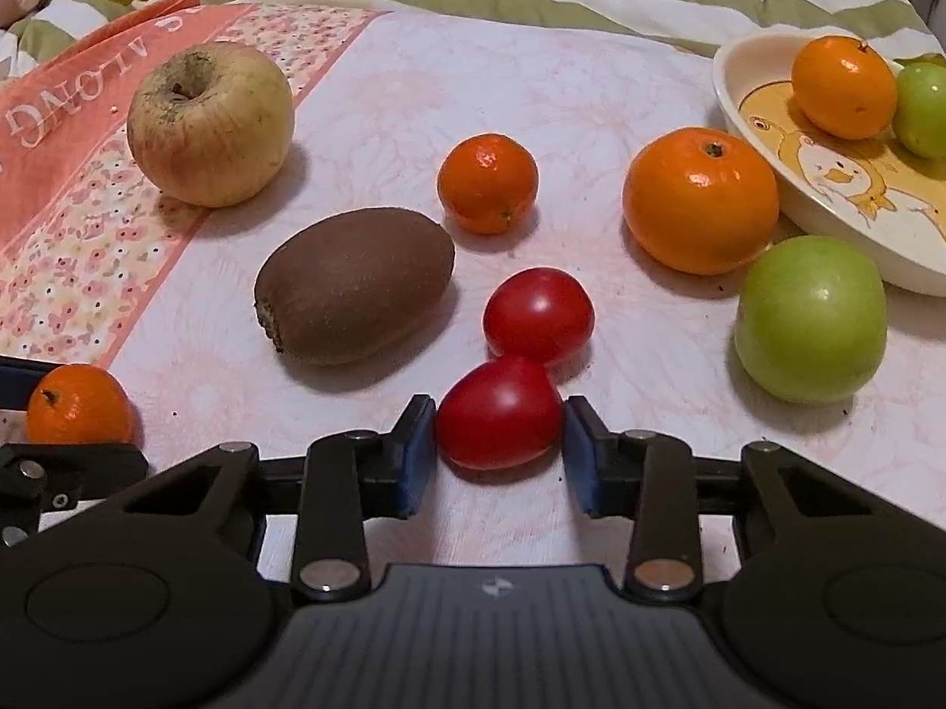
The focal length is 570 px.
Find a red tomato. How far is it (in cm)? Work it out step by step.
Location: (539, 317)
Edge pixels: (487, 303), (593, 325)
Span in the image = sqrt((593 - 487)^2 + (325 - 303)^2) = 108 px
Physical span ≈ 3.3 cm
Depth = focal length * physical span / span in the image = 570 * 3.3 / 108 = 17.4 cm
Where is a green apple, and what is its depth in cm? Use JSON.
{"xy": [811, 317], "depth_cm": 14.5}
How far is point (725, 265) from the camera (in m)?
0.19
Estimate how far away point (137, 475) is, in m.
0.14
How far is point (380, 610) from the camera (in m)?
0.05
